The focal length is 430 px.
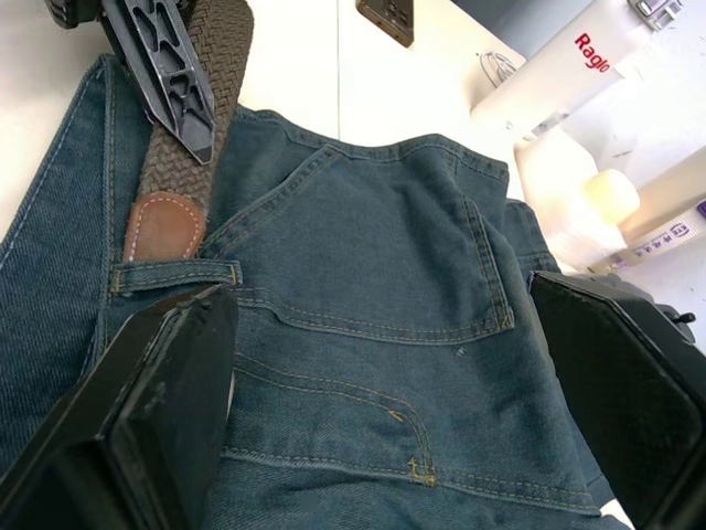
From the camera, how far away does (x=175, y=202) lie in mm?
196

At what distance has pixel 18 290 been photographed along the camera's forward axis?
6.37 inches

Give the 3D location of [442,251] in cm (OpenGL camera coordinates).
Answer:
(7.0, 0.8, -33.9)

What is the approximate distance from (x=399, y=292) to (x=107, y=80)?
21.3 centimetres

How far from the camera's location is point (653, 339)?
65mm

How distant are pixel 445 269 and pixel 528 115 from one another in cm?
32.2

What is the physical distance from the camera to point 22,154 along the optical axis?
20.1cm

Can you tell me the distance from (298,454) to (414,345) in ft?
0.38

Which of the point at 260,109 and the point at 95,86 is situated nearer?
the point at 95,86

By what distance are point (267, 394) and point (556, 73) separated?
49.3cm

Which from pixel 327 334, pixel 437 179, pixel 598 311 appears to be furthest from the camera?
pixel 437 179

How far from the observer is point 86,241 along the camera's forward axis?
18.4 cm

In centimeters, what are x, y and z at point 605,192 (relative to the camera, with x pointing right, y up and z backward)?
(29.6, 8.1, -50.4)

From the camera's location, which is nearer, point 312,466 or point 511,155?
point 312,466

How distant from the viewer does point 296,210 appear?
28.0cm

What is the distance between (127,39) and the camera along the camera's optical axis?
183 mm

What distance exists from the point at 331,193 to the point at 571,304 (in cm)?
24.2

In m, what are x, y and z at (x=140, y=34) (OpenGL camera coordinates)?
(-0.091, 0.097, -0.183)

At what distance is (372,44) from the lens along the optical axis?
500mm

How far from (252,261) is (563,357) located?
6.99 inches

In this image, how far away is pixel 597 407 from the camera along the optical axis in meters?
0.08

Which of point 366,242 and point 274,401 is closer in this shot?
point 274,401

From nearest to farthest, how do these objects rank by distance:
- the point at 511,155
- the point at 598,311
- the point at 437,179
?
the point at 598,311
the point at 437,179
the point at 511,155
